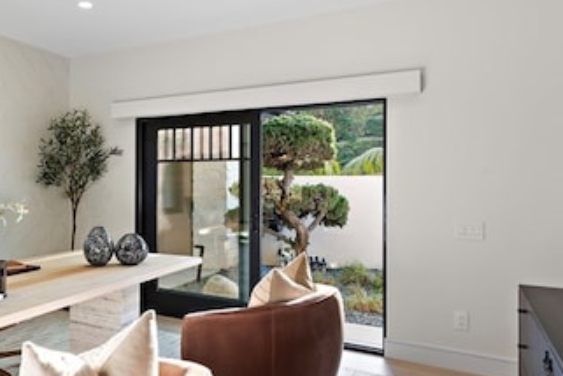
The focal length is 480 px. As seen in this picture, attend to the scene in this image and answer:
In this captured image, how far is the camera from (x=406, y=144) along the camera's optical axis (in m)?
3.57

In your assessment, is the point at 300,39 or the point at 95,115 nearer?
the point at 300,39

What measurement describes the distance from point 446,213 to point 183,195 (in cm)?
214

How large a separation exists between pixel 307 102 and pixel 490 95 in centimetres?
116

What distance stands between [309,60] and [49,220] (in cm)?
283

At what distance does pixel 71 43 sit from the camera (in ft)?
13.6

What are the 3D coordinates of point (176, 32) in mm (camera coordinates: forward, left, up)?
(4054, 928, 1343)

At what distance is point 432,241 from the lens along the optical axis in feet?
11.6

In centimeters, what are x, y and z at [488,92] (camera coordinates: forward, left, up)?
(338, -126, 61)

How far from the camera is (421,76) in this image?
3480 mm

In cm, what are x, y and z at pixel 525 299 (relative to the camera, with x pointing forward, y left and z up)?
(234, -101, -48)

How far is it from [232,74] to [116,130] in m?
1.30

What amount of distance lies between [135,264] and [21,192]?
1.92m

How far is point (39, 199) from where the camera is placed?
426 centimetres

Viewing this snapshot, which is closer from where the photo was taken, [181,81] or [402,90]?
[402,90]

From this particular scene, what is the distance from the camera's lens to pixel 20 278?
2.42 m

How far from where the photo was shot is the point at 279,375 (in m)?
2.25

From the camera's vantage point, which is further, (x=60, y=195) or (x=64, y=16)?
(x=60, y=195)

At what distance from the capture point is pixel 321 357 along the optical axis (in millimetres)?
2377

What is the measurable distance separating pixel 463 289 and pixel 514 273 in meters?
0.30

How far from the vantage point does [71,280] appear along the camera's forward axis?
2433mm
